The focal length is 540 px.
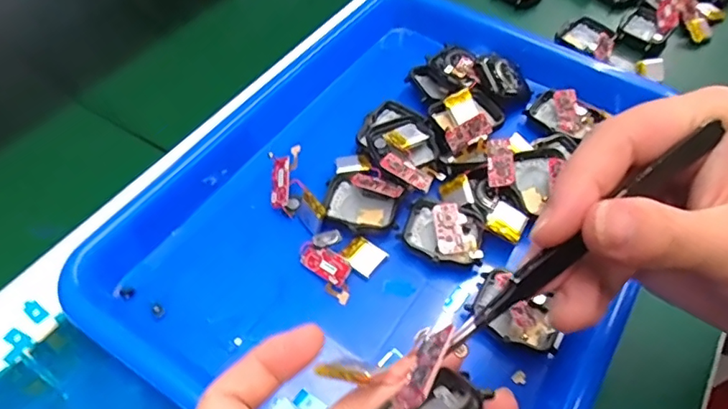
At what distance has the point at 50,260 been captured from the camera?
1.009 ft

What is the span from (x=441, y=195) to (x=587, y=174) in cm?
16.3

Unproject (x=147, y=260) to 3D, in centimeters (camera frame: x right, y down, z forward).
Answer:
(-12.1, 3.2, 30.1)

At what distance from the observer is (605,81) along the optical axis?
0.381 meters

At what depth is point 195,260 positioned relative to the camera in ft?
1.004

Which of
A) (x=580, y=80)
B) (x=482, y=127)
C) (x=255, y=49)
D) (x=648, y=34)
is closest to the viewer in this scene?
(x=482, y=127)

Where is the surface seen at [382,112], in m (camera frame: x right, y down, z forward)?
(0.012, -0.062, 0.363)

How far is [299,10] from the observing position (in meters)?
1.281

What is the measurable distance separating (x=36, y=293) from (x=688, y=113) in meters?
0.318

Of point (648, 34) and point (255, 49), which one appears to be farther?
point (255, 49)

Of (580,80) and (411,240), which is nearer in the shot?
(411,240)

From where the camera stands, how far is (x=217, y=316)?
0.926 feet

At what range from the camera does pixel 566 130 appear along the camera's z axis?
36.5cm

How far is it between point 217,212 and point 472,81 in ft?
0.618

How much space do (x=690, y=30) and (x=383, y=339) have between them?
0.373 metres

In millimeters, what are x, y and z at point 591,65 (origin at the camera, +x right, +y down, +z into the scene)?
(160, -98, 380)

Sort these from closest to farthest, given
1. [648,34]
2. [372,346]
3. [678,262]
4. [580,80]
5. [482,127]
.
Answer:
[678,262]
[372,346]
[482,127]
[580,80]
[648,34]

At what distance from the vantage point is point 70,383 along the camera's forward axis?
0.267 metres

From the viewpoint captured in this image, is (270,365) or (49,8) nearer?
(270,365)

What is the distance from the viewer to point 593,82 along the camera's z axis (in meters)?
0.388

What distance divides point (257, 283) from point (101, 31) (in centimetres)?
216.2

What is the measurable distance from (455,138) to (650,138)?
0.164m

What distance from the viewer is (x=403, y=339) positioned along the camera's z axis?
0.930 ft
